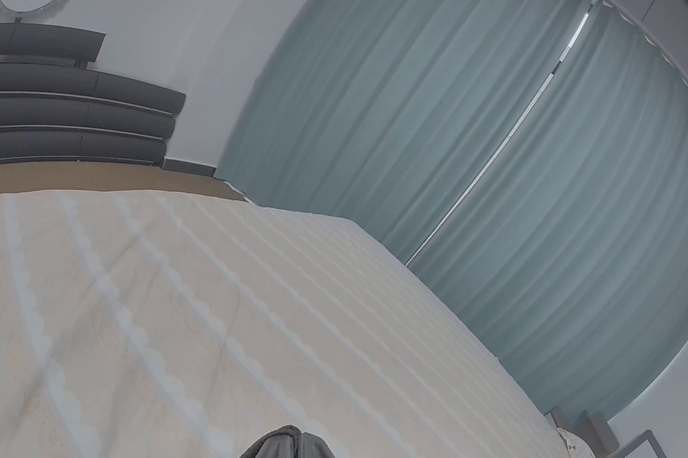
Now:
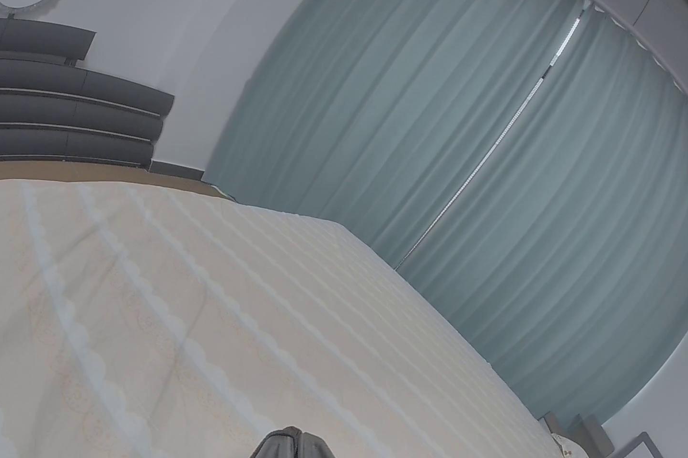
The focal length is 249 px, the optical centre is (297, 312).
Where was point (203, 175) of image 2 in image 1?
[215, 171]
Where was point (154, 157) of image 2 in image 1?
[167, 155]
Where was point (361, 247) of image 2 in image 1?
[373, 244]
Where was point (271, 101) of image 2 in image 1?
[281, 97]
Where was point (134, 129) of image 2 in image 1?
[147, 127]
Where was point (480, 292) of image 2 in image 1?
[490, 287]
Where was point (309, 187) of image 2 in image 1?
[321, 183]
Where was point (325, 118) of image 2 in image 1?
[336, 113]
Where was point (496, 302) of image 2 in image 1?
[506, 296]
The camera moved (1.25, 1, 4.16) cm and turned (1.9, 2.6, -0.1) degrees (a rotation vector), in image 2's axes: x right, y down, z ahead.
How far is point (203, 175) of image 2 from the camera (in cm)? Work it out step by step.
In image 1: (215, 171)
Lens distortion: too large to triangulate
Estimated depth: about 191.0 cm
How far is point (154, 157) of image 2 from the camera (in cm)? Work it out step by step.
In image 1: (167, 155)
Lens distortion: too large to triangulate
Estimated depth: about 145.5 cm
